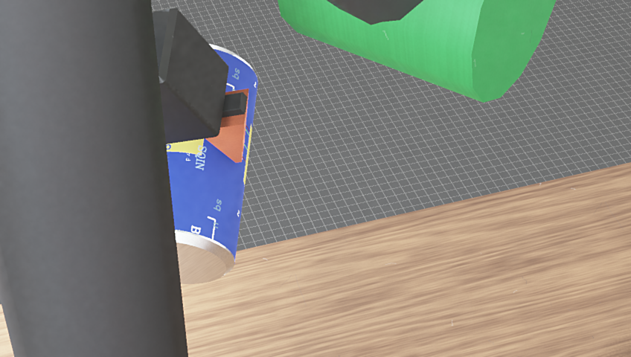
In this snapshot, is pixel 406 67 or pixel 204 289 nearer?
pixel 406 67

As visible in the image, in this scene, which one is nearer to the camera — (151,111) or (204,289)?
(151,111)

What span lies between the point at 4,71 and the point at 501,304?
0.58 metres

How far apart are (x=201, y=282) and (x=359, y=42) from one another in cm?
25.9

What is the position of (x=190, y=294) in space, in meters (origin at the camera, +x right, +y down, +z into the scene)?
(-0.087, 0.080, 0.848)

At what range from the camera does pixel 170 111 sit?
59.0 centimetres

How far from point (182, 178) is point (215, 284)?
0.23 meters

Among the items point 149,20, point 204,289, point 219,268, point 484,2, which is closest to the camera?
point 149,20

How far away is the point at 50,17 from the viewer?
0.997ft

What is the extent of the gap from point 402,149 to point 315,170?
15.1 cm

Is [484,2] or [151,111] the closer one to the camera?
[151,111]

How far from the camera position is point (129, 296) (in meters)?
0.38

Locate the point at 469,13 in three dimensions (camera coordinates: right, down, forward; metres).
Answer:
(0.052, -0.056, 0.417)

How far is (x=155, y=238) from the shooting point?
0.37 meters

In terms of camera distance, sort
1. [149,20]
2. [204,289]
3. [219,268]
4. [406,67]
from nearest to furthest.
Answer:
[149,20]
[406,67]
[219,268]
[204,289]

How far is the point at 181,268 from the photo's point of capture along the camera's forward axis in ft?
2.17

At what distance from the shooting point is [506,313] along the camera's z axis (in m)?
0.84

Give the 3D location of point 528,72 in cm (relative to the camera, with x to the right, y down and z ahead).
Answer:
(37.4, -18.6, 215.2)

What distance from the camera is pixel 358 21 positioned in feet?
1.46

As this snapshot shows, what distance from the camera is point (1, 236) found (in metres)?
0.36

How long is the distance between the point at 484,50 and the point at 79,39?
0.17m

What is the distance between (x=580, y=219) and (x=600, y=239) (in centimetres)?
2.4

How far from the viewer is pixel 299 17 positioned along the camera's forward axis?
18.26 inches
